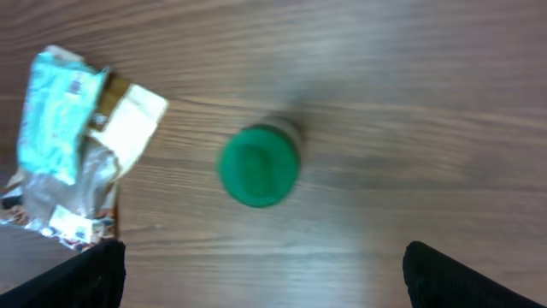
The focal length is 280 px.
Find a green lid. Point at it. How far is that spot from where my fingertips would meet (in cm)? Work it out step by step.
Where the fingertips would meet: pixel (270, 254), depth ≈ 9.5 cm
Green lid: pixel (259, 159), depth ≈ 21.6 cm
Ahead = object depth - fingertip depth = 21.6 - 9.5 = 12.1 cm
Right of the fingertips ≈ -0.9 cm
Down from the fingertips ≈ -2.9 cm
Straight-line distance = sqrt(ahead^2 + right^2 + down^2) = sqrt(12.1^2 + (-0.9)^2 + (-2.9)^2) = 12.5 cm
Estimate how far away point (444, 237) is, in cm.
29.0
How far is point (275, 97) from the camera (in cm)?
28.9
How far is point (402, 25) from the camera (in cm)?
25.5
